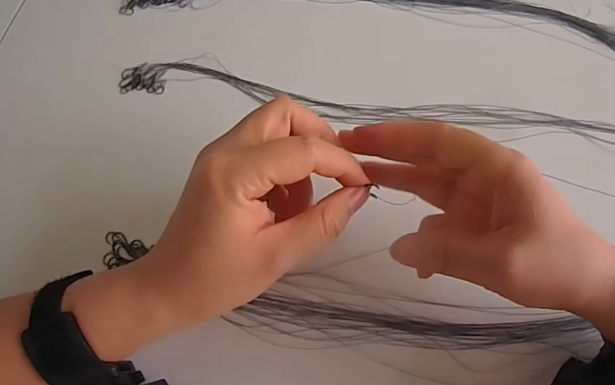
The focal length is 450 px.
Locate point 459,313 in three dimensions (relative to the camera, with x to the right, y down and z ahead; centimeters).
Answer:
(8.9, 7.5, 25.5)

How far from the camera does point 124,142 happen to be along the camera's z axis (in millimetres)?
302

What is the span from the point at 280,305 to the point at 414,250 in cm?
9.7

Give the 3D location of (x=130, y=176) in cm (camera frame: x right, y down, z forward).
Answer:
(-12.1, -0.8, 29.3)

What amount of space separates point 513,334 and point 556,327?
1.18 inches

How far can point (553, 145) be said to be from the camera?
289mm

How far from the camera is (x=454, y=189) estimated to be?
0.227 metres

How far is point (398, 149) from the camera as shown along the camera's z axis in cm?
21.7

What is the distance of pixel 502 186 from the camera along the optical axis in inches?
7.37

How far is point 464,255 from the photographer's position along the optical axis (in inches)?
7.32

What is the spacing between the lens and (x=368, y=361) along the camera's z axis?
0.250m

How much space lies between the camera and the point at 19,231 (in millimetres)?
276

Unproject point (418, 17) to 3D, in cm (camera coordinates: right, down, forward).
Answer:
(8.6, -13.7, 32.7)

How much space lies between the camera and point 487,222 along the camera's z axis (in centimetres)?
19.5
